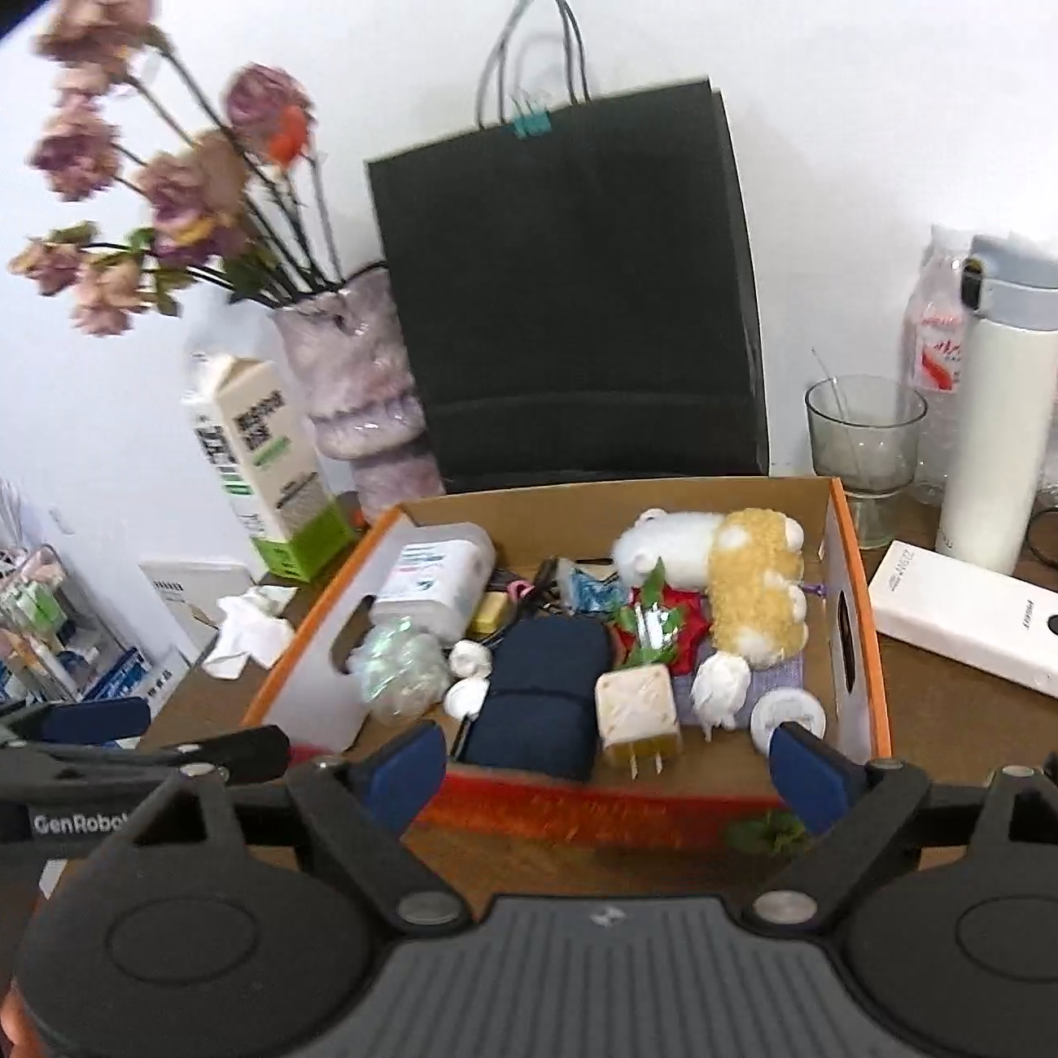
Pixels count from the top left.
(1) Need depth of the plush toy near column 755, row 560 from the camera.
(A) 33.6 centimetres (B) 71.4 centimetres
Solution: (A)
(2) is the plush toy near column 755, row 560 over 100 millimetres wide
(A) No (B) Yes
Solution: (A)
